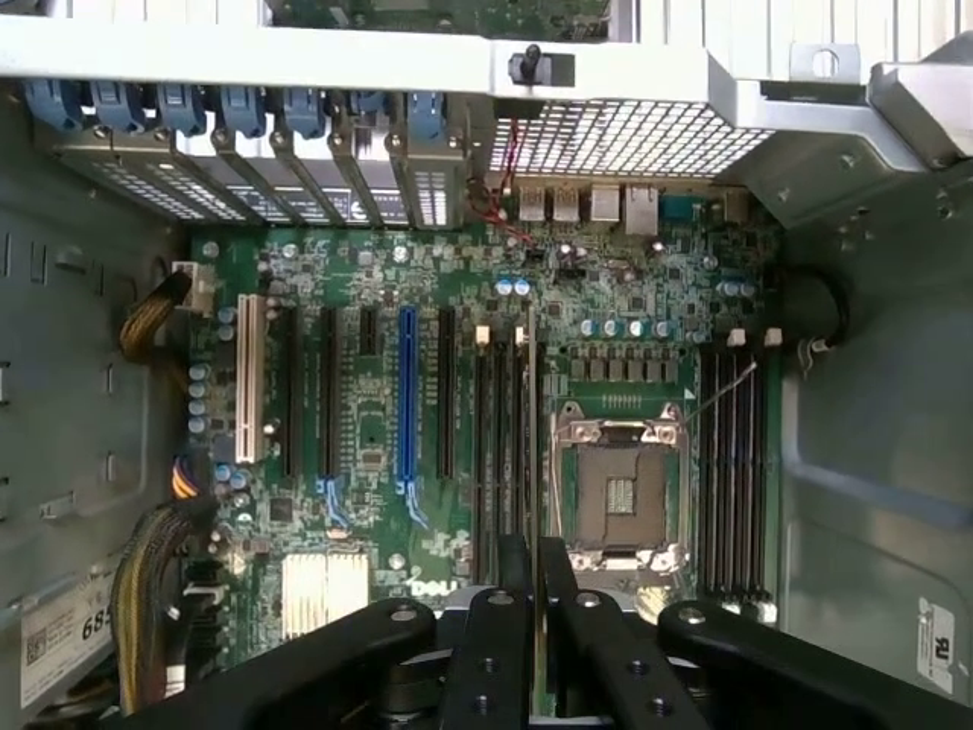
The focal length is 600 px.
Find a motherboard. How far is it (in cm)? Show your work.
Pixel: (414, 396)
Edge pixels: (190, 449), (765, 406)
Apparent size = √((765 − 190)² + (449 − 406)²) = 577 px
Physical size ≈ 31.2 cm
Distance from the camera = focal length × physical size ÷ apparent size = 600 × 31.2 ÷ 577 = 32.4 cm
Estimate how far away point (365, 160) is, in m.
0.220
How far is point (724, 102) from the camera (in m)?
0.186
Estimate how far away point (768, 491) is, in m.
0.333
